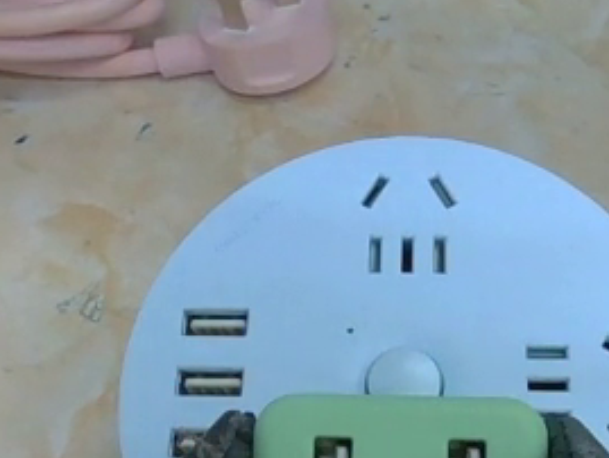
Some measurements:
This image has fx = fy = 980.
From the lens, the point at (263, 334) is about 18.9 cm away.
The depth of the point at (460, 255) is 19.1 cm.
The point at (367, 431) has a depth from the camera of 12.9 cm.
Between the point at (37, 454) and the point at (567, 137), the one that lies farther from the camera is the point at (567, 137).
The point at (472, 94) and the point at (263, 334) sit about 11.6 cm from each other.
Measured from the camera, the point at (472, 94) is 27.4 cm away.
